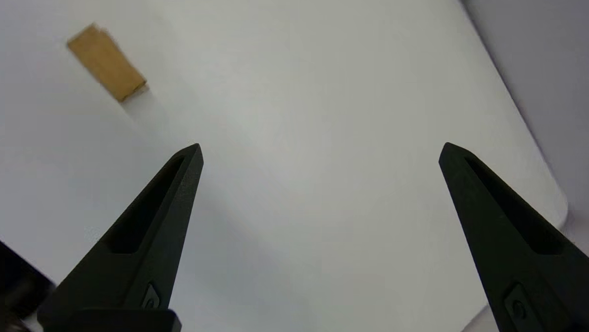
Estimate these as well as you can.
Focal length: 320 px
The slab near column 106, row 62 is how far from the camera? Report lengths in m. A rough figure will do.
approximately 0.28 meters

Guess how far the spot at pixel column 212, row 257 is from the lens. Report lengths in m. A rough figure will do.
approximately 0.37 meters

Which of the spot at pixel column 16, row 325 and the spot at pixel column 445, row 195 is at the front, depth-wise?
the spot at pixel column 16, row 325

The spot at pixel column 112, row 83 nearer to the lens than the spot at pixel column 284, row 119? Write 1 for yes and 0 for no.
1

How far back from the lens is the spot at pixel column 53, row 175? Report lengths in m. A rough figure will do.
approximately 0.32 meters

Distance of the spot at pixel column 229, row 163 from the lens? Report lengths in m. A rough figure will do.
approximately 0.37 meters

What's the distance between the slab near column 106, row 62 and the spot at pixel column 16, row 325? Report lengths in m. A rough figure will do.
approximately 0.28 meters

